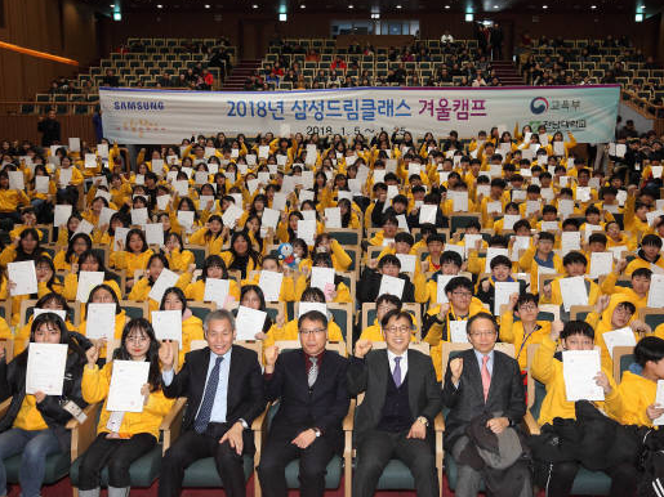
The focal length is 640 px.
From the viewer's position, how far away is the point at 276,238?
7.63 meters

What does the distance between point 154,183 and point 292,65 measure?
1079cm

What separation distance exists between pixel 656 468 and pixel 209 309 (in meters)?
3.26

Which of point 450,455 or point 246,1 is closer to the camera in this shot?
point 450,455

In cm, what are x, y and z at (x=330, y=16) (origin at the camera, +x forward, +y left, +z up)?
(2375, 4, 867)

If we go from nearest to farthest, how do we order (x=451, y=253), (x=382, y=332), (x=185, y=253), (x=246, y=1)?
(x=382, y=332) < (x=451, y=253) < (x=185, y=253) < (x=246, y=1)

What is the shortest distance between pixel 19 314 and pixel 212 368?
2.26m

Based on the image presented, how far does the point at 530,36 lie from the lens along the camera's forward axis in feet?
73.8

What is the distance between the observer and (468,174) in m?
9.89

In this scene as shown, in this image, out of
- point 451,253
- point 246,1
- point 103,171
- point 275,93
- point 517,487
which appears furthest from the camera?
point 246,1

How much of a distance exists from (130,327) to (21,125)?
13.7 meters

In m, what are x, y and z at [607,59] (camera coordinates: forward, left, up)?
(19.68, -8.65, 5.92)

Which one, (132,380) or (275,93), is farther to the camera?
(275,93)

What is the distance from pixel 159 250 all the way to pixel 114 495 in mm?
3700

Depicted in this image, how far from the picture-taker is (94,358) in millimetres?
3889

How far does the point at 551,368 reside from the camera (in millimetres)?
3802

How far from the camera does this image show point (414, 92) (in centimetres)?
1289

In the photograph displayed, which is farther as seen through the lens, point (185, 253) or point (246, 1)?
point (246, 1)

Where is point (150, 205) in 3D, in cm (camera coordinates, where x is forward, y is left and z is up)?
(885, 249, 59)

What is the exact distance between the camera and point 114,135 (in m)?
13.5

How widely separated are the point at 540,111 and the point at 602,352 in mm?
9217

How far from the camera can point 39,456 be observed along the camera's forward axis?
360 cm

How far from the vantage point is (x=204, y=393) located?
390 cm
